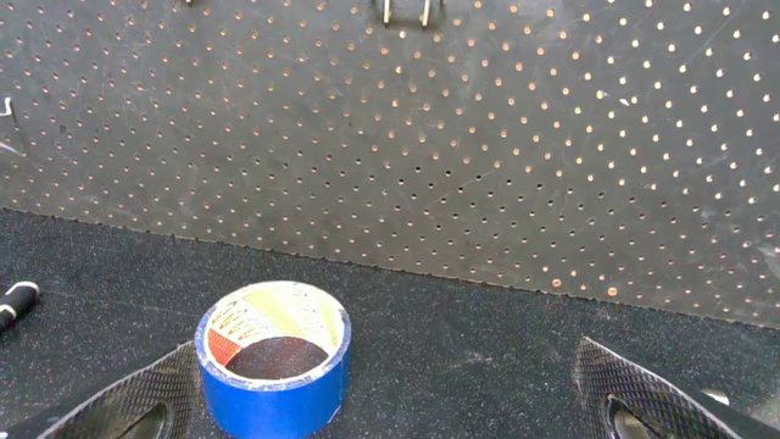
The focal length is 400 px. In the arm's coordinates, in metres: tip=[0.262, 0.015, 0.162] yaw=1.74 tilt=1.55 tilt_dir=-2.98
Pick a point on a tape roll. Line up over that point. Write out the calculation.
Tape roll: pixel (274, 359)
Spot straight below the gripper: below the picture
Gap right in the picture ≈ -0.067 m
Gap up in the picture ≈ 0.125 m
Picture right, in the arm's axes = (cos(yaw), sin(yaw)) = (cos(1.74), sin(1.74)) = (-0.168, 0.986)
Picture up, in the arm's axes = (-sin(yaw), cos(yaw)) = (-0.986, -0.168)
Move = gap right × picture right + gap up × picture up = -0.067 × (-0.168, 0.986) + 0.125 × (-0.986, -0.168) = (-0.112, -0.087) m
Target = tip + move = (0.262, 0.015) + (-0.112, -0.087) = (0.150, -0.072) m
Distance to move = √((-0.112)² + (-0.087)²) = 0.142 m
Lined up already (within 0.02 m)? 0.142 ≥ 0.02, so no
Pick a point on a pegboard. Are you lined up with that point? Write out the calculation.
Pegboard: pixel (489, 145)
Spot straight below the gripper: below the picture
Gap right in the picture ≈ 0.080 m
Gap up in the picture ≈ 0.241 m
Picture right, in the arm's axes = (cos(yaw), sin(yaw)) = (cos(1.74), sin(1.74)) = (-0.168, 0.986)
Picture up, in the arm's axes = (-sin(yaw), cos(yaw)) = (-0.986, -0.168)
Move = gap right × picture right + gap up × picture up = 0.080 × (-0.168, 0.986) + 0.241 × (-0.986, -0.168) = (-0.251, 0.038) m
Target = tip + move = (0.262, 0.015) + (-0.251, 0.038) = (0.011, 0.053) m
Distance to move = √((-0.251)² + 0.038²) = 0.254 m
Lined up (within 0.02 m)? 0.254 ≥ 0.02, so no
